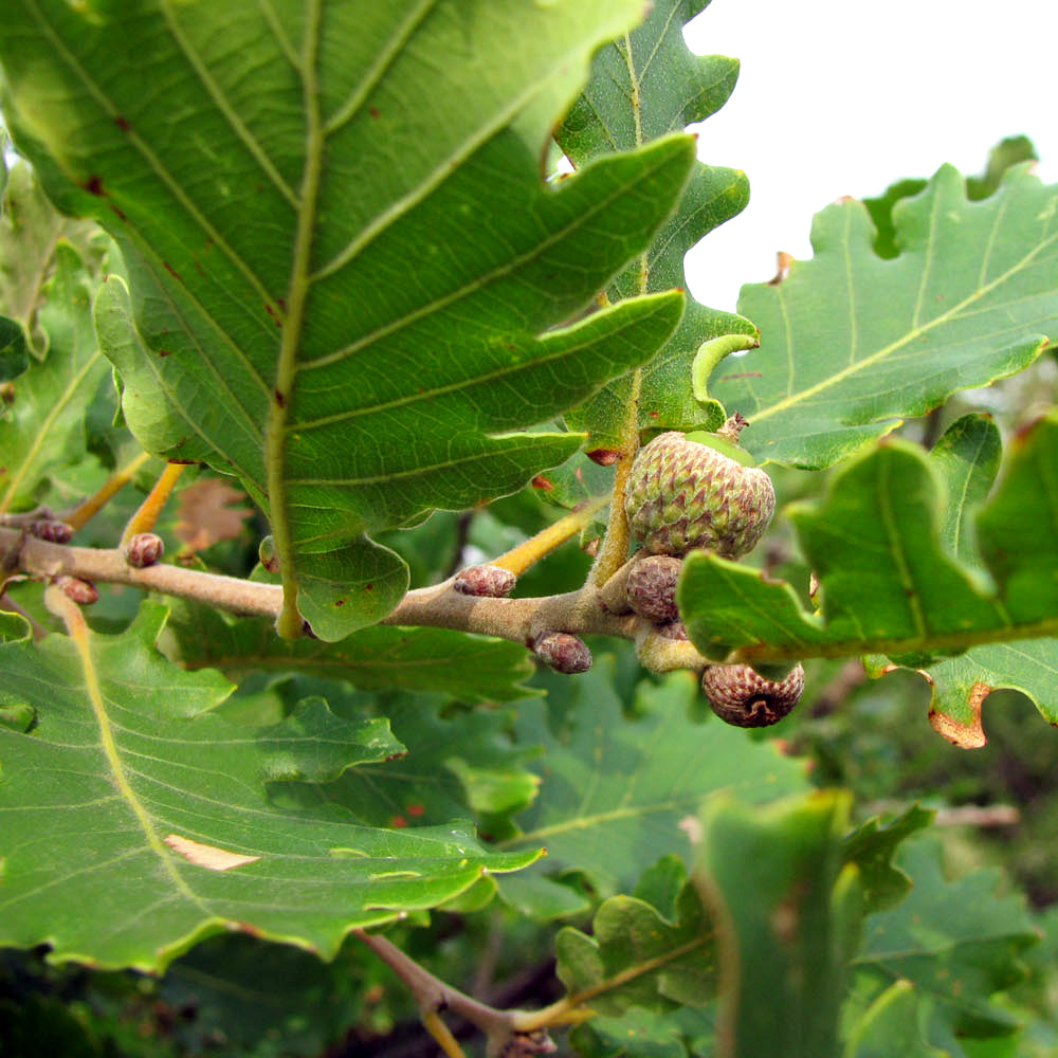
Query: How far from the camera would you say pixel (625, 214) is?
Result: about 3.9 in
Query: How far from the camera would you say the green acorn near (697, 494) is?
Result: about 5.0 in
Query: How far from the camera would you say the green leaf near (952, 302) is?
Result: about 6.4 in
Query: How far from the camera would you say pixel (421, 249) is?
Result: about 4.0 in
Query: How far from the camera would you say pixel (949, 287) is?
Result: about 6.4 in
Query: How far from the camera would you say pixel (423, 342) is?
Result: about 4.2 in
